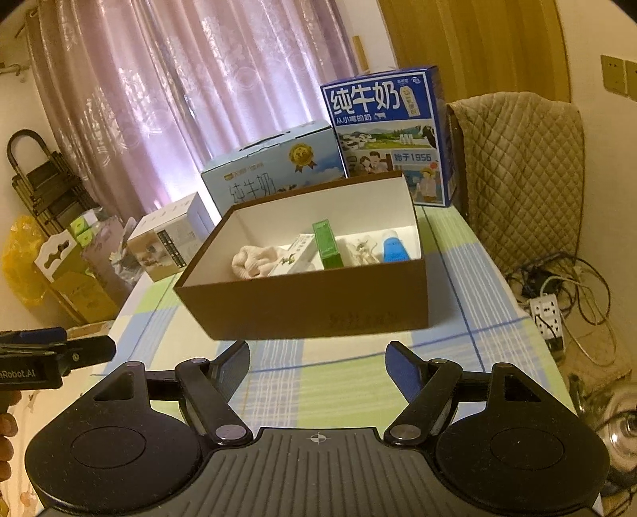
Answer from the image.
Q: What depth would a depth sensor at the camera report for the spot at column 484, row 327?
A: Roughly 13.2 in.
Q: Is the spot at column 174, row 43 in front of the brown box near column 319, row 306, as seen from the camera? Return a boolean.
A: False
